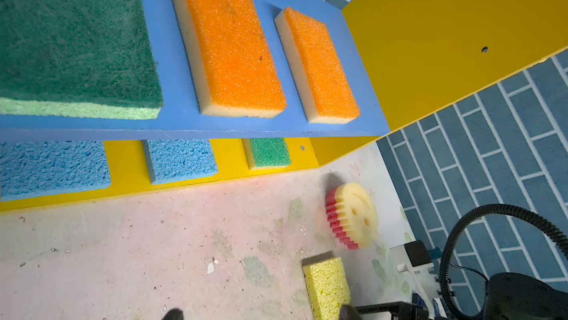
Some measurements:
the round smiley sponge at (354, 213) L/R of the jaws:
right
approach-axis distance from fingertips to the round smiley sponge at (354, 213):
314 mm
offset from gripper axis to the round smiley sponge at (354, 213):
right 169 mm; down 194 mm
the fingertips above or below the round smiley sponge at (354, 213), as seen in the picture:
below
